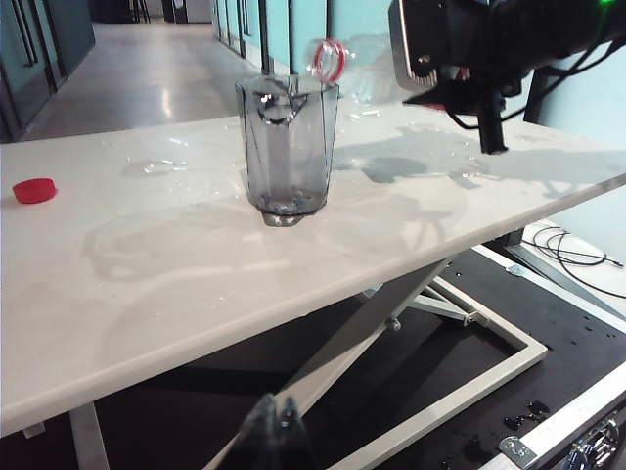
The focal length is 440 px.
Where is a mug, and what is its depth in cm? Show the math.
Location: (287, 147)
Edges: (288, 75), (288, 225)
Size in pixels = 225 - 75 = 150 px
Real size ≈ 12.1 cm
Depth = focal length × real size / size in pixels = 440 × 12.1 / 150 = 35.5 cm
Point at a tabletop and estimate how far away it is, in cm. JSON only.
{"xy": [156, 166], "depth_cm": 47.7}
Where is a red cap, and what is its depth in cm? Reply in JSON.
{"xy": [34, 191], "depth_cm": 39.3}
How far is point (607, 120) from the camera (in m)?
1.259
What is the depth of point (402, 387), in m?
0.593
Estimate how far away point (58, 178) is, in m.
0.446
